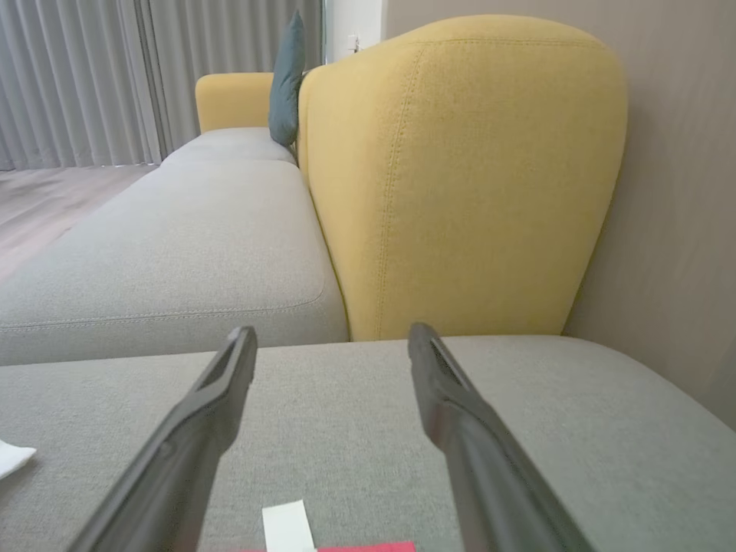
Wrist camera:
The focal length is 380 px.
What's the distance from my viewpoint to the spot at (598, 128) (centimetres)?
approximately 44 cm
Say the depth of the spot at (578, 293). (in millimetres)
approximately 564 mm
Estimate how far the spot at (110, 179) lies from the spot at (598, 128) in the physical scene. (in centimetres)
approximately 321 cm
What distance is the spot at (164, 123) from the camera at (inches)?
approximately 124 in
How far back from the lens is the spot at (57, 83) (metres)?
approximately 2.81 m
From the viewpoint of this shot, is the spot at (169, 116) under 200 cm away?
no
